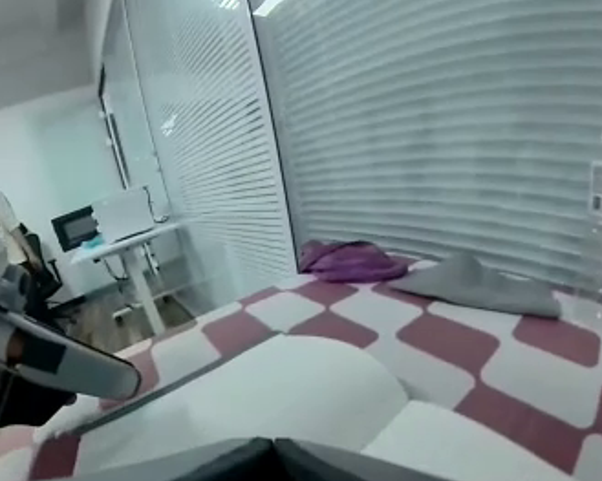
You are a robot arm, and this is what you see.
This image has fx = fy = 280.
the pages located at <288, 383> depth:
0.196 m.
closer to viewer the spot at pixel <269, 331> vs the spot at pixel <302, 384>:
The spot at pixel <302, 384>.
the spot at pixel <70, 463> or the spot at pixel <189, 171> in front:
The spot at pixel <70, 463>.
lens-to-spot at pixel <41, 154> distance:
2.193 m.
